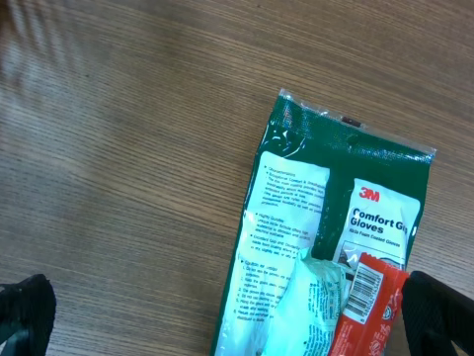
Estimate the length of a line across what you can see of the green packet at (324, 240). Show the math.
Real size ≈ 12.8 cm
Edge pixels: (240, 220), (406, 260)
Apparent size = sqrt((406 - 240)^2 + (260 - 220)^2) = 171 px
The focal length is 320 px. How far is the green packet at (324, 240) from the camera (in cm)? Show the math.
Distance = focal length * real size / apparent size = 320 * 12.8 / 171 = 24.0 cm
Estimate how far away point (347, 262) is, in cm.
23.2
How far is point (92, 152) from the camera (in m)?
0.222
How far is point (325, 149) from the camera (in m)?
0.236
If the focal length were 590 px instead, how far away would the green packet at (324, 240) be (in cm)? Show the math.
Distance = focal length * real size / apparent size = 590 * 12.8 / 171 = 44.2 cm
